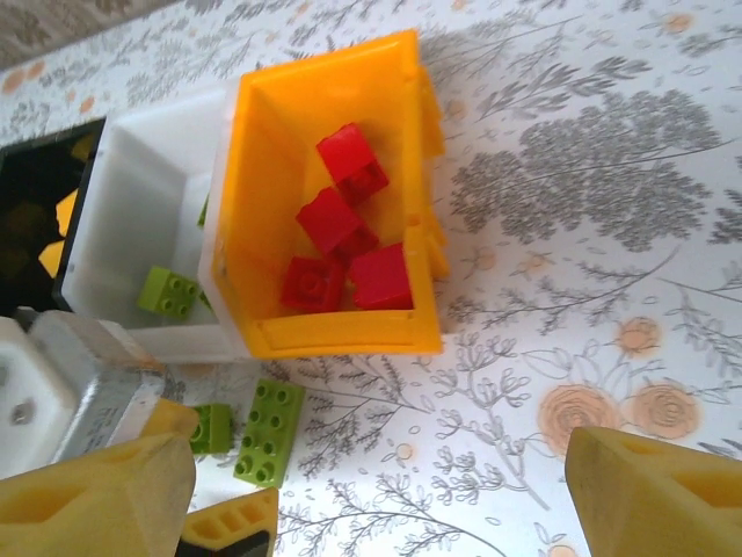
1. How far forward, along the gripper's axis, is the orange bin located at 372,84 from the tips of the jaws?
24.1 centimeters
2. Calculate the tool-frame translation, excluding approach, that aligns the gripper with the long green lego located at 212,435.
10.2 centimeters to the left; 13.9 centimeters down
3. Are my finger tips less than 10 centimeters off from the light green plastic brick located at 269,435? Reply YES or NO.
NO
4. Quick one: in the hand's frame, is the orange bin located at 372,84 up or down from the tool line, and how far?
6.2 centimeters up
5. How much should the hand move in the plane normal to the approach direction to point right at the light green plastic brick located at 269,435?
6.6 centimeters to the left; 13.9 centimeters down
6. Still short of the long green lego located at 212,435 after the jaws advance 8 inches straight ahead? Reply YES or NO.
NO
